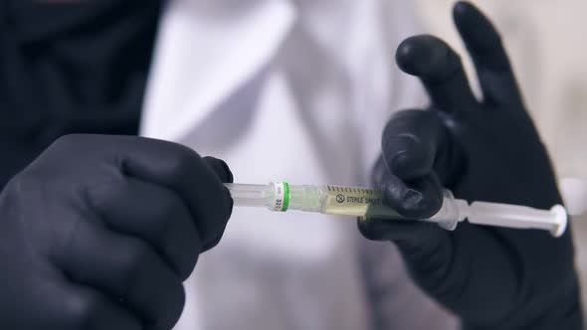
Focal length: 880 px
Find the depth of the syringe at pixel (377, 206). Use inches.
12.8 in.
